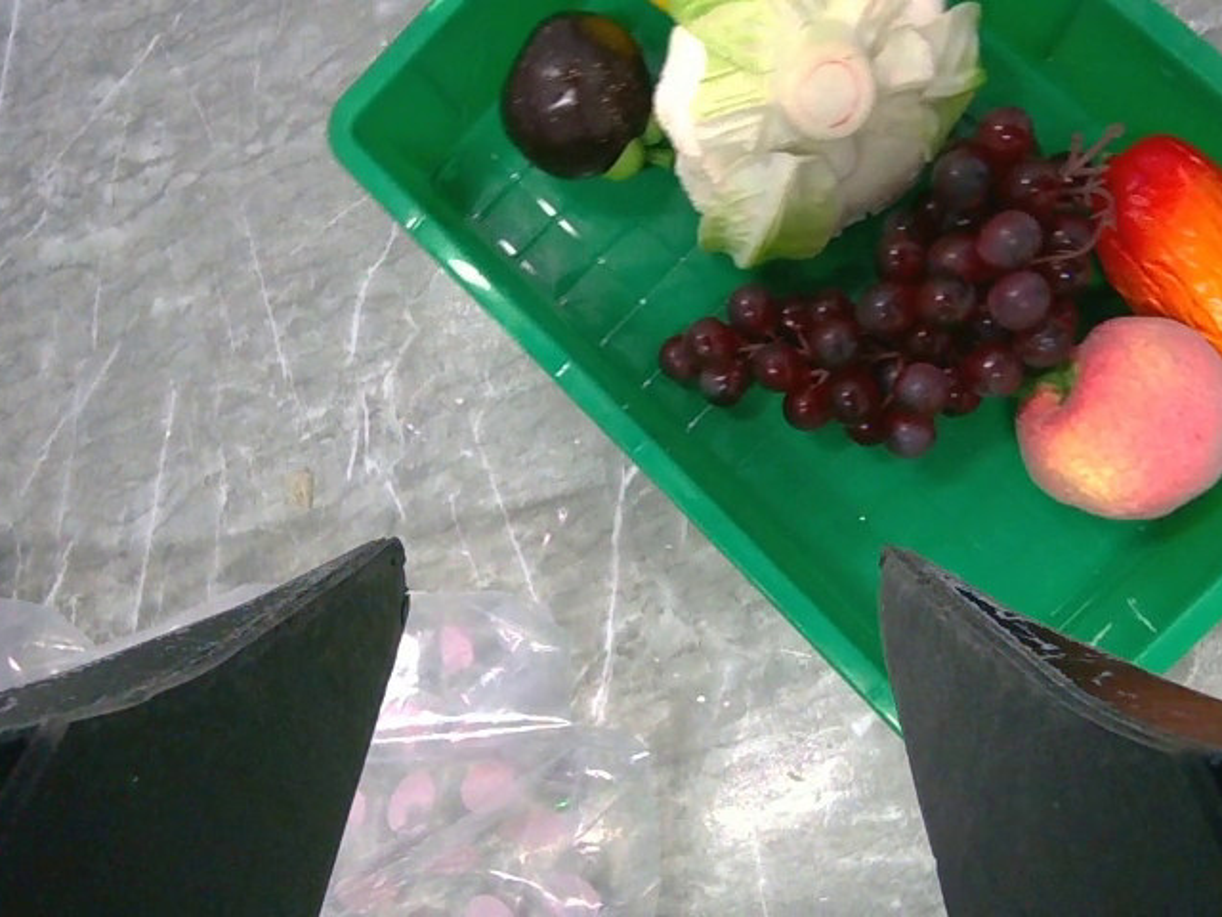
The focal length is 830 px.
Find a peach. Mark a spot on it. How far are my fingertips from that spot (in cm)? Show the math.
Where the fingertips would meet: pixel (638, 560), depth ≈ 14.9 cm
Peach: pixel (1127, 419), depth ≈ 28.8 cm
Ahead = object depth - fingertip depth = 28.8 - 14.9 = 13.9 cm
Right of the fingertips ≈ 16.6 cm
Down from the fingertips ≈ -3.3 cm
Total distance = sqrt(ahead^2 + right^2 + down^2) = sqrt(13.9^2 + 16.6^2 + (-3.3)^2) = 21.9 cm
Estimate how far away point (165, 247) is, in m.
0.407
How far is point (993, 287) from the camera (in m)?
0.292
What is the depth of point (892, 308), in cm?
29.9
